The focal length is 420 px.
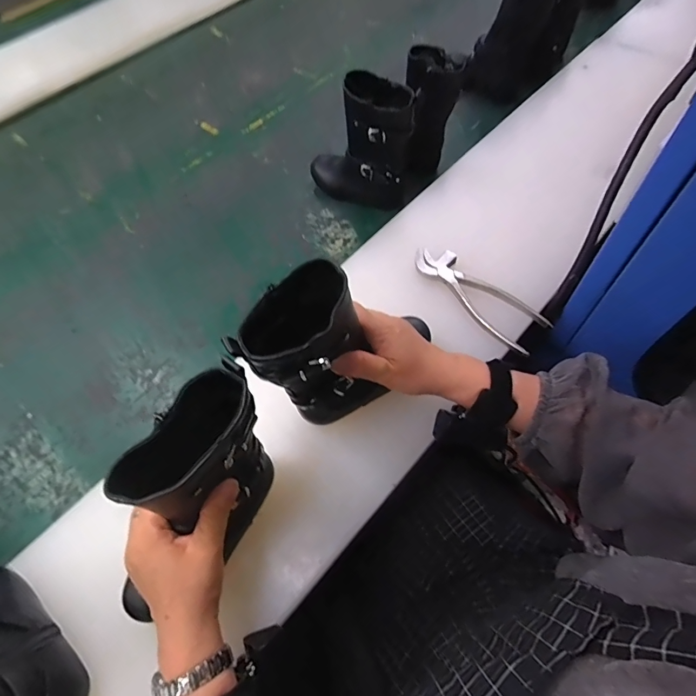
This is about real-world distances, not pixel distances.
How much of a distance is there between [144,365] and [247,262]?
0.711ft

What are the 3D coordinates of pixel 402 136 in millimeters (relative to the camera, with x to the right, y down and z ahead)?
(75, -291, 576)

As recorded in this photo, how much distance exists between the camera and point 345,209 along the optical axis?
70.4 centimetres

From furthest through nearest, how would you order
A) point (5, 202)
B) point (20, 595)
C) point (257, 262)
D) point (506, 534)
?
point (5, 202) → point (257, 262) → point (506, 534) → point (20, 595)

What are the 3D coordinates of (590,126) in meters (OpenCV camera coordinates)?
(0.445, -0.407, 0.770)

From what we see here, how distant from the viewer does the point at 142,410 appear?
0.544 m

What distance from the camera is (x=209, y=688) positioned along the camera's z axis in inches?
11.56

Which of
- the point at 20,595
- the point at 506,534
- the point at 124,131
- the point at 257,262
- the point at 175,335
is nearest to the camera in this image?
the point at 20,595

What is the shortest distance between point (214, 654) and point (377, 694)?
0.252 metres

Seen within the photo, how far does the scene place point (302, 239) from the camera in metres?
0.687

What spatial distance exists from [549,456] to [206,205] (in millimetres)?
656

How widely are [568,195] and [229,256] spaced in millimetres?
616

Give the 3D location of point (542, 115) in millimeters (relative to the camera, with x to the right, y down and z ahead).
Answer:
(400, -478, 864)

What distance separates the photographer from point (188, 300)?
0.620 metres

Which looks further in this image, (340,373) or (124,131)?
(124,131)

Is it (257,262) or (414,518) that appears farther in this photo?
(257,262)

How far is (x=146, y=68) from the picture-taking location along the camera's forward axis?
1004 mm

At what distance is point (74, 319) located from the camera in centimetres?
62.8

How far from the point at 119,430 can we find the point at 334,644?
0.368m

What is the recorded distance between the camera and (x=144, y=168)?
0.797 metres

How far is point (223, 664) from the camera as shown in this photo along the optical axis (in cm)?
30.8

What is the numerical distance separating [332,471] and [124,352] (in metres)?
0.358

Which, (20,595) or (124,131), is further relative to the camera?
(124,131)
